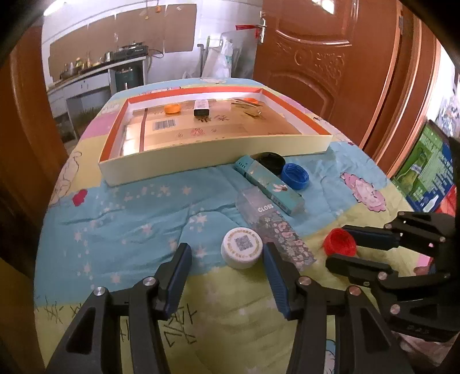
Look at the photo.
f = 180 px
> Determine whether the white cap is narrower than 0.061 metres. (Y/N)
Y
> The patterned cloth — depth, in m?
0.121
